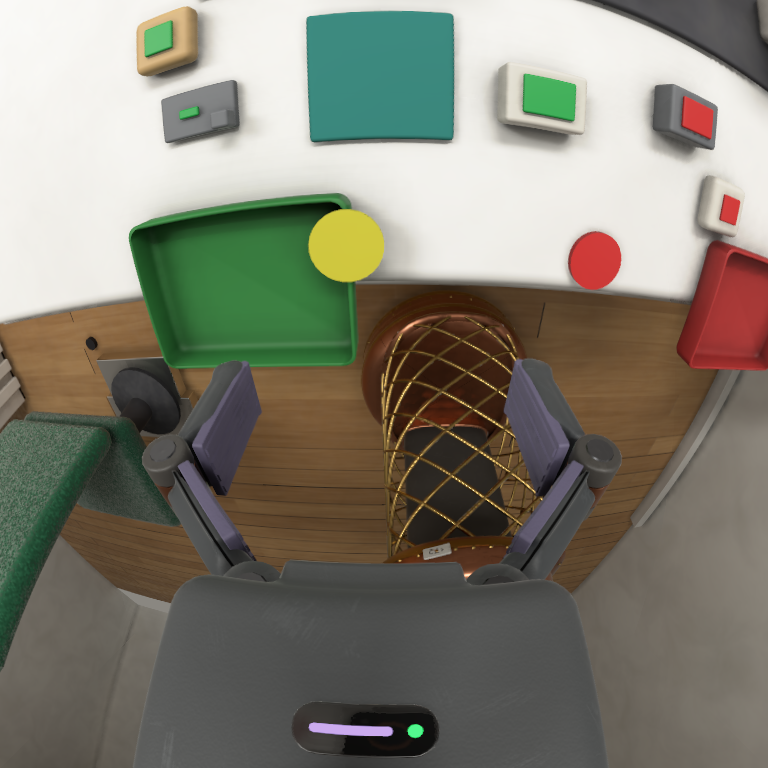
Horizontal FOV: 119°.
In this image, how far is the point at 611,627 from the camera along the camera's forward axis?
6.791 feet

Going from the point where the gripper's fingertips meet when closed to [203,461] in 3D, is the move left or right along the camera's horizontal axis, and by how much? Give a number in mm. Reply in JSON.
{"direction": "left", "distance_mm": 52}

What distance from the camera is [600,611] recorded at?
7.487ft

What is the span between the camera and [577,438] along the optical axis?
0.315 ft

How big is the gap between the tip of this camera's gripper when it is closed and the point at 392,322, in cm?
97.6

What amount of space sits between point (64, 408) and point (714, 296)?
243.8cm

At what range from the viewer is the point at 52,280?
0.243 m

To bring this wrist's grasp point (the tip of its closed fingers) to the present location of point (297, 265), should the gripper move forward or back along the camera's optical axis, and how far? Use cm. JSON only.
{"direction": "forward", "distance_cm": 11.1}

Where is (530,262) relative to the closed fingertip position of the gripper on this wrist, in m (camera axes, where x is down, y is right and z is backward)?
(-0.089, 0.107, -0.109)

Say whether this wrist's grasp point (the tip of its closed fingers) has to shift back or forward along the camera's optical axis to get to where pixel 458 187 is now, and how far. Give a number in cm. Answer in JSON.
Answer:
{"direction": "forward", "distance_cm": 8.0}

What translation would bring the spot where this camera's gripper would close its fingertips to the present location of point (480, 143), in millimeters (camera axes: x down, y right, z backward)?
(-154, 63, -61)

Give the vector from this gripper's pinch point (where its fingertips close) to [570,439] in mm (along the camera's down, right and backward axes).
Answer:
(16, 55, 38)

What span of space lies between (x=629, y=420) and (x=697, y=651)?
1.496 m

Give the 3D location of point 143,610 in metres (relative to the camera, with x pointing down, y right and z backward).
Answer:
(3.071, -3.261, -3.612)

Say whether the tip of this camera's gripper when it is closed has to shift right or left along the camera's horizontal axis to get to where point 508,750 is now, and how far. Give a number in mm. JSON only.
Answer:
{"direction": "right", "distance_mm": 17}

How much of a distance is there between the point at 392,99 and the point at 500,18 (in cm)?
9.5

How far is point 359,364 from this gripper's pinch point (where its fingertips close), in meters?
1.209

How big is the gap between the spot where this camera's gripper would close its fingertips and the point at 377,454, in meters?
1.517

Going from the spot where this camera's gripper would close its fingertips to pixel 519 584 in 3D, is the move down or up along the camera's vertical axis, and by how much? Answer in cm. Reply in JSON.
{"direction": "down", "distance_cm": 3.3}

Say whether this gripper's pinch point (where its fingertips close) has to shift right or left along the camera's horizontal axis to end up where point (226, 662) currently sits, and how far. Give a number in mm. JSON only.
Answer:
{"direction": "left", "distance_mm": 22}
